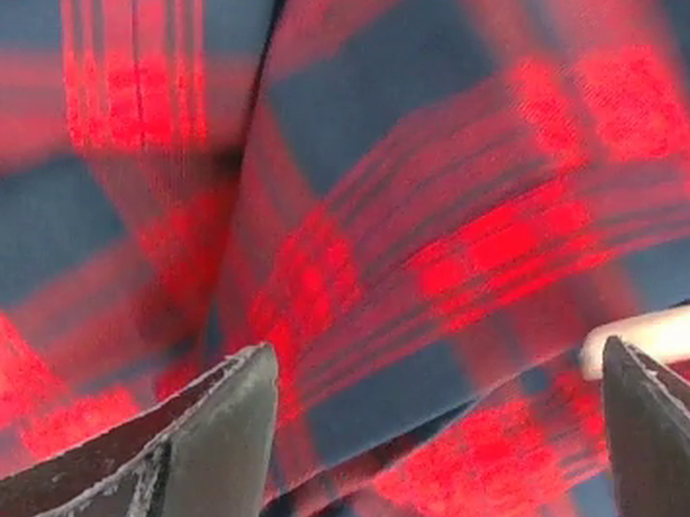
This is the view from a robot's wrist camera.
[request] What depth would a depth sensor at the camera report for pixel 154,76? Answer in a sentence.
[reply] Pixel 154,76 sits about 21.8 cm away.
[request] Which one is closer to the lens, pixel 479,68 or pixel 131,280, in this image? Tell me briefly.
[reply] Going with pixel 479,68.
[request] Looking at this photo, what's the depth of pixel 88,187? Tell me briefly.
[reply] Somewhere near 23.3 cm.
